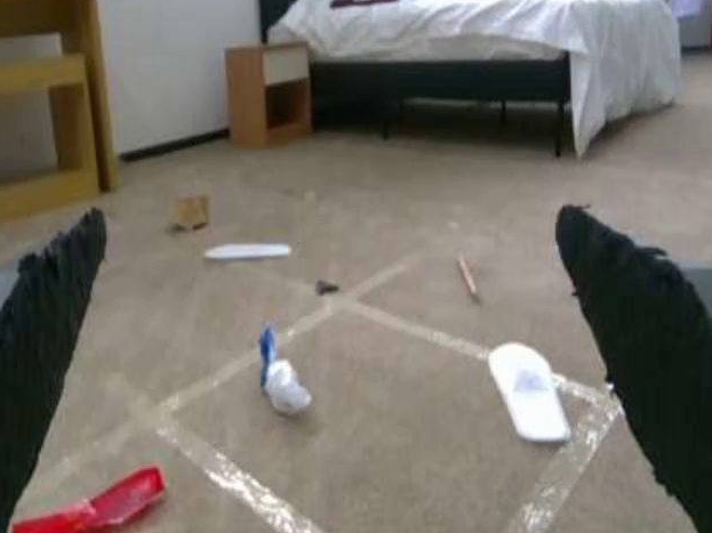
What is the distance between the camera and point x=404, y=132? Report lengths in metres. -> 3.252 m
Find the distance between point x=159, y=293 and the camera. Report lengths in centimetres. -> 145.7 cm
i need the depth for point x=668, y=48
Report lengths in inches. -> 133.9 in
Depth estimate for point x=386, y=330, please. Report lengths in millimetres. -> 1250 mm
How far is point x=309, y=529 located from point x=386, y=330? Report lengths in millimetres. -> 522 mm
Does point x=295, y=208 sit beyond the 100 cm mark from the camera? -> Yes
